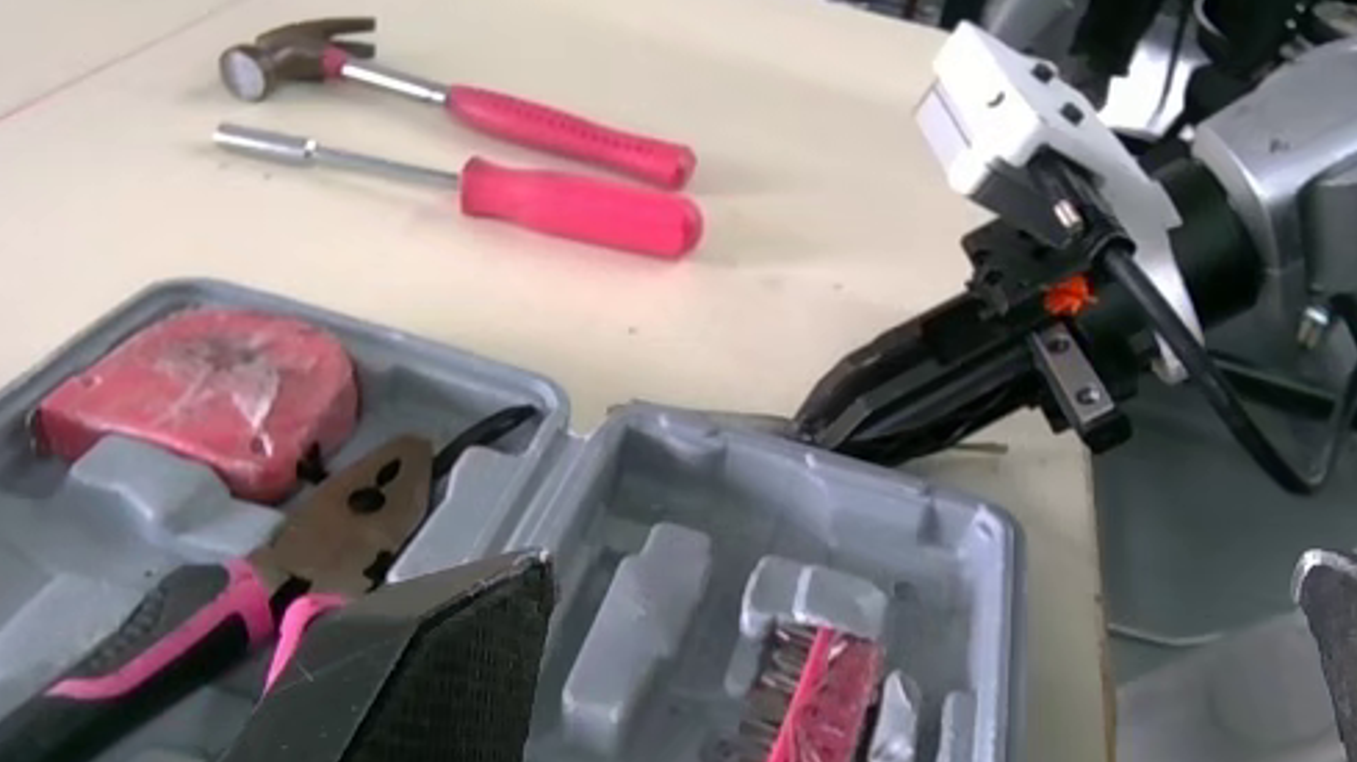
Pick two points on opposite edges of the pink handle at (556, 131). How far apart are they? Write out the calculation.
Physical size ≈ 10.0 cm
Edge pixels: (446, 99), (690, 171)
Size in the image = √((690 − 446)² + (171 − 99)²) = 254 px
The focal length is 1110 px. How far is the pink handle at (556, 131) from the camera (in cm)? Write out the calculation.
Distance from the camera = focal length × physical size ÷ size in the image = 1110 × 10.0 ÷ 254 = 43.7 cm
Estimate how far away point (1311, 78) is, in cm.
30.1
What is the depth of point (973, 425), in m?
0.31
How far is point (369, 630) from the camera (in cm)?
7.5
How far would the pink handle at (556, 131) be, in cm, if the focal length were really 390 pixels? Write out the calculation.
Distance from the camera = focal length × physical size ÷ size in the image = 390 × 10.0 ÷ 254 = 15.4 cm
